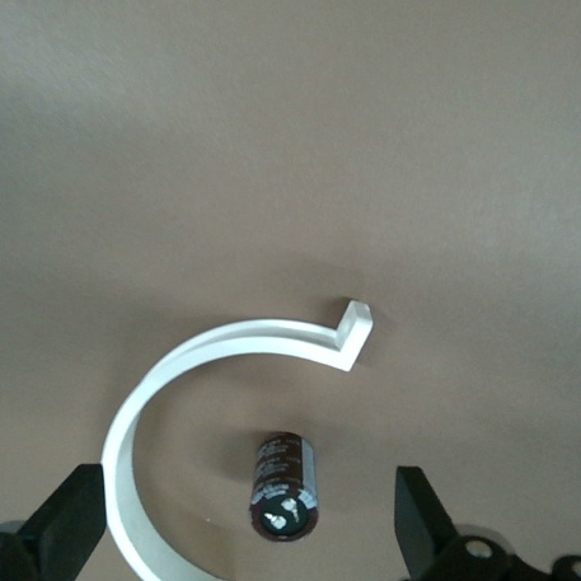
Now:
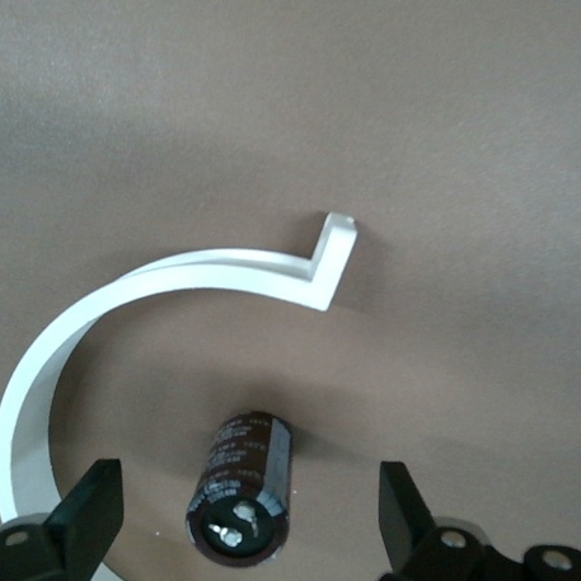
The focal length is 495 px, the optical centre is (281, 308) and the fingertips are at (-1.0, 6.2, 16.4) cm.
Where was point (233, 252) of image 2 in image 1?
[273, 322]
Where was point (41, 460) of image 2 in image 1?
[128, 466]
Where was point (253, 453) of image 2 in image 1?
[293, 465]
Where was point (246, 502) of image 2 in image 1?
[291, 499]
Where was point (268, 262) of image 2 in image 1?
[303, 331]
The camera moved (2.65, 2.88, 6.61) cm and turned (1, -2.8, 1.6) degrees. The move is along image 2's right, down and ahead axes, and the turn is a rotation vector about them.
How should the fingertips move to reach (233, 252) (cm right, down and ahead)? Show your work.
Same point in image 1: (273, 322)
Lens distortion: small
Corrected for the turn = (273, 322) rotated by (-1, 2.8, -1.6) degrees = (298, 331)
Shift in y = 331 - 252 = 79 px
Pixels from centre = 331 - 308 = 23 px
Depth = (focal length · move down - pixels from centre · move ahead) / shift = (495 · 2.88 - 23 · 6.61) / 79 = (1425.6 - 152.03) / 79 = 1273.57 / 79 = 16.1 cm
Right of the camera = (x - centre x) · depth / focal length = (233 - 281) · 16.1 / 495 = -1.6 cm
Down from the camera = (y - centre y) · depth / focal length = (252 - 308) · 16.1 / 495 = -1.8 cm
From the fingertips = (right, down, depth) - fingertips = (-1.6, -1.8, 16.1) - (-1.0, 6.2, 16.4) = (-0.6, -8.0, -0.3) cm
Would the fingertips close on that exact spot? no
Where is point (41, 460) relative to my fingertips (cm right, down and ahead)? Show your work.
Same point in image 1: (128, 466)
Lens distortion: small
Corrected for the turn = (128, 466) rotated by (-1, 2.8, -1.6) degrees = (158, 477)
Shift in x = 158 - 41 = 117 px
Pixels from centre = 158 - 281 = -123 px
Depth = (focal length · move right - pixels from centre · move ahead) / shift = (495 · 2.65 - (-123) · 6.61) / 117 = (1311.75 - (-813.03)) / 117 = 2124.78 / 117 = 18.2 cm
Right of the camera ≈ -8.9 cm
Down from the camera ≈ 5.7 cm
From the fingertips = (right, down, depth) - fingertips = (-8.9, 5.7, 18.2) - (-1.0, 6.2, 16.4) = (-7.9, -0.5, 1.8) cm
Would the fingertips close on that exact spot? no
